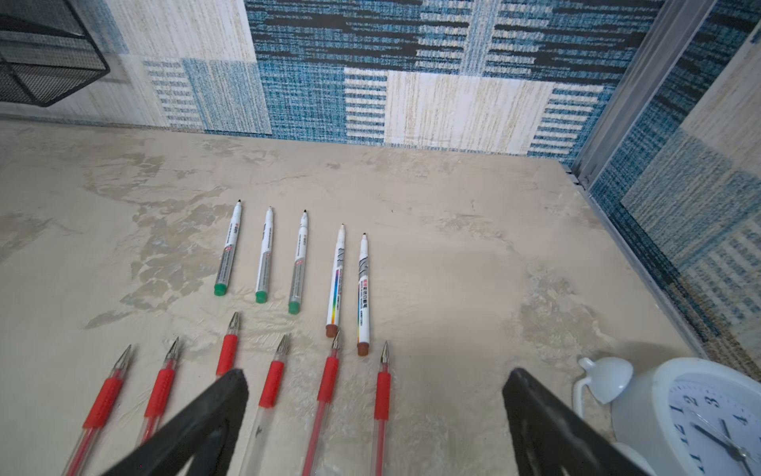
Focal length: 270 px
| sideways alignment to the white marker near x=337, y=276 | 0.04 m left. |
| the white marker near x=337, y=276 offset from the gripper tips along pointing direction | 0.16 m. |
| the red pen near x=96, y=420 forward offset from the jaw tips along the tool axis | 0.05 m. |
| horizontal and vertical end effector correction for the red pen near x=96, y=420 | 0.19 m left, then 0.10 m down. |
